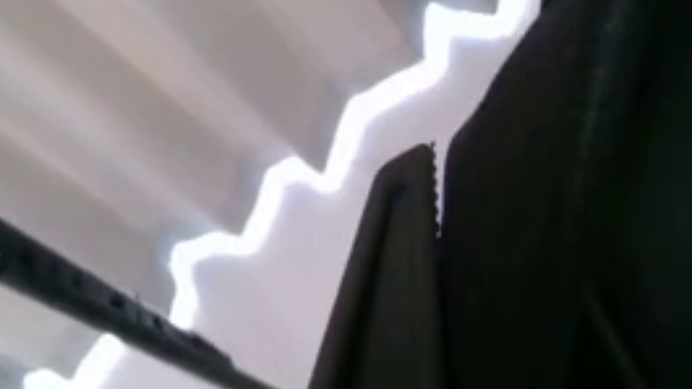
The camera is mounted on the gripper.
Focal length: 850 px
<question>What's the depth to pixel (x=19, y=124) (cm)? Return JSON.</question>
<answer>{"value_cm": 127}</answer>
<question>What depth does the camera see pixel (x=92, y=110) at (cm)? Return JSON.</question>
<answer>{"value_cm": 132}</answer>
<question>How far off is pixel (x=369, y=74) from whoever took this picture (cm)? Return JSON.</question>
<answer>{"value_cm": 154}</answer>
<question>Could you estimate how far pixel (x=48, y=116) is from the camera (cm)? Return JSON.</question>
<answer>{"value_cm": 129}</answer>
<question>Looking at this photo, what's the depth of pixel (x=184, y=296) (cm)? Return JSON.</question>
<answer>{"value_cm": 149}</answer>
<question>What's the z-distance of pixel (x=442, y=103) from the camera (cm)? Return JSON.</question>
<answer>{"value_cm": 144}</answer>
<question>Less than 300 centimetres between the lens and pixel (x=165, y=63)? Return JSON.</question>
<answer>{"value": true}</answer>
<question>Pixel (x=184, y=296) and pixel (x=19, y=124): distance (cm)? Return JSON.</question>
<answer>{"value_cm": 41}</answer>
